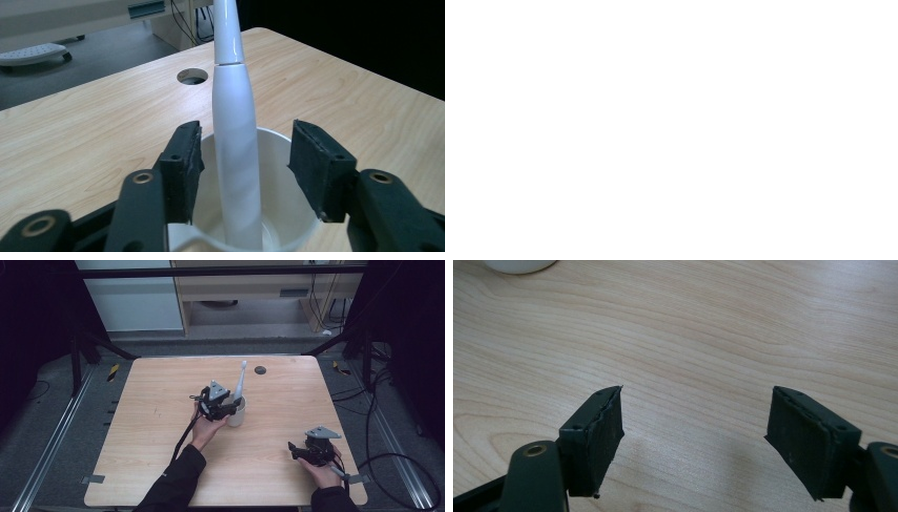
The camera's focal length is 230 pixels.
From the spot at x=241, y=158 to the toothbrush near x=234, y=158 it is 0.3 centimetres.
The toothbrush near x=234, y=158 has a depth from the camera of 11.8 centimetres.
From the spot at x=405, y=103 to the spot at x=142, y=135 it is 36.5 centimetres.
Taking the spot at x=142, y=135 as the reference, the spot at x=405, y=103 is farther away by 5.6 centimetres.
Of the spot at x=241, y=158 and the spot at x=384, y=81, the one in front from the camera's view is the spot at x=241, y=158.
